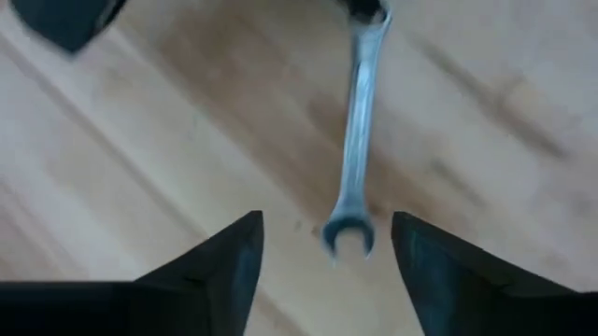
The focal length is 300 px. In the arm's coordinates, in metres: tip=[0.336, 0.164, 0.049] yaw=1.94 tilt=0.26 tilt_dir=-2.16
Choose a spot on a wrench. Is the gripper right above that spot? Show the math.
Wrench: at (349, 216)
Where the gripper would land: (335, 190)
Error right in the image ~ 0.008 m
Error up in the image ~ -0.013 m
Image right, in the arm's axes = (cos(yaw), sin(yaw)) = (cos(1.94), sin(1.94)) = (-0.361, 0.933)
Image up, in the arm's axes = (-sin(yaw), cos(yaw)) = (-0.933, -0.361)
Move = error right * image right + error up * image up = 0.008 * (-0.361, 0.933) + (-0.013) * (-0.933, -0.361) = (0.009, 0.012) m
New position = tip + move = (0.336, 0.164) + (0.009, 0.012) = (0.345, 0.176) m
Distance to move = sqrt(0.009**2 + 0.012**2) = 0.015 m
Lined up (within 0.02 m)? 0.015 < 0.02, so yes
